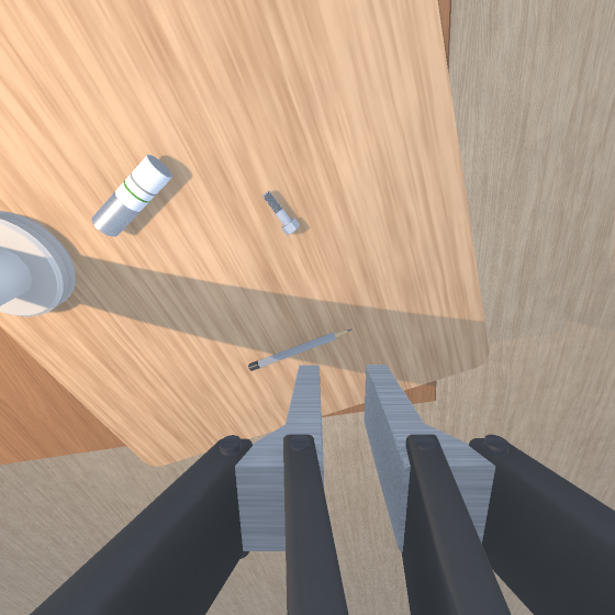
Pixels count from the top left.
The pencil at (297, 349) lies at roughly 31.3 centimeters from the camera.
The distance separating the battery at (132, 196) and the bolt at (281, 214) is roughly 11.2 centimeters.
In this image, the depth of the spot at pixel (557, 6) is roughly 72.7 centimeters.
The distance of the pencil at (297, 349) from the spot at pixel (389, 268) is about 12.2 centimeters.
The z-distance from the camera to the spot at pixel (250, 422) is 37.2 centimeters.
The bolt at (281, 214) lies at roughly 24.6 centimeters from the camera.
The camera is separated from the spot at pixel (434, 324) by 31.3 centimeters.
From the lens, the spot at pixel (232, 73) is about 21.0 centimeters away.
